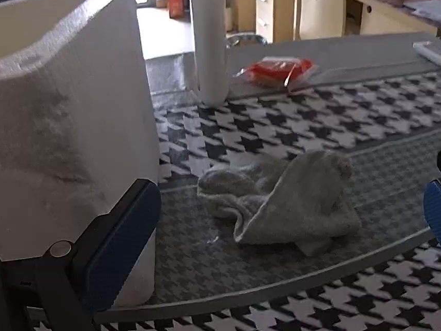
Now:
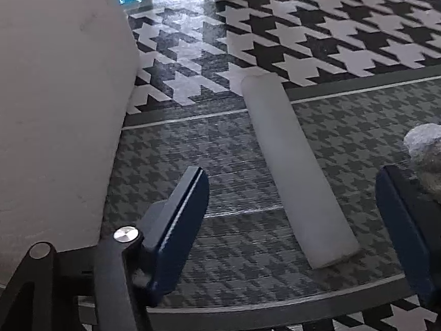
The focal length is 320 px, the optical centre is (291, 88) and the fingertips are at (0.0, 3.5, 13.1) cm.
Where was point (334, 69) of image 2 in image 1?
[297, 151]
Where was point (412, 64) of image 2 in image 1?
[347, 145]
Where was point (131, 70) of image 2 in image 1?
[157, 152]
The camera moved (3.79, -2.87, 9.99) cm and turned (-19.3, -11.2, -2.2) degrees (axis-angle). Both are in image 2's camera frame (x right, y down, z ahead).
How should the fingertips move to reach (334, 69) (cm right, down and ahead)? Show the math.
Match in image 1: (297, 151)
Lens distortion: small
With the camera's turn undone = (297, 151) rotated by (19.3, 11.2, 2.2) degrees = (360, 43)
Disparity in x = 360 - 334 = 26 px
Pixels from centre = 360 - 291 = 69 px
Depth = (focal length * move right - pixels from centre * move ahead) / disparity = (320 * 3.79 - 69 * 9.99) / 26 = (1212.8 - 689.31) / 26 = 523.49 / 26 = 20.1 cm
Right of the camera = (x - centre x) * depth / focal length = (334 - 291) * 20.1 / 320 = 2.7 cm
Down from the camera = (y - centre y) * depth / focal length = (69 - 88) * 20.1 / 320 = -1.2 cm
From the fingertips = (right, down, depth) - fingertips = (2.7, -1.2, 20.1) - (0.0, 3.5, 13.1) = (2.7, -4.7, 7.0) cm
Would closing now pinch that exact spot? no
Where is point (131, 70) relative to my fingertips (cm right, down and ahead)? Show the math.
Match in image 1: (157, 152)
Lens distortion: large, but it has little effect on this depth
With the camera's turn undone = (157, 152) rotated by (19.3, 11.2, 2.2) degrees = (227, 39)
Disparity in x = 227 - 131 = 96 px
Pixels from centre = 227 - 291 = -64 px
Depth = (focal length * move right - pixels from centre * move ahead) / disparity = (320 * 3.79 - (-64) * 9.99) / 96 = (1212.8 - (-639.36)) / 96 = 1852.16 / 96 = 19.3 cm
Right of the camera ~ -10.6 cm
Down from the camera ~ -1.2 cm
From the fingertips = (right, down, depth) - fingertips = (-10.6, -1.2, 19.3) - (0.0, 3.5, 13.1) = (-10.6, -4.7, 6.2) cm
Would closing now pinch that exact spot? no
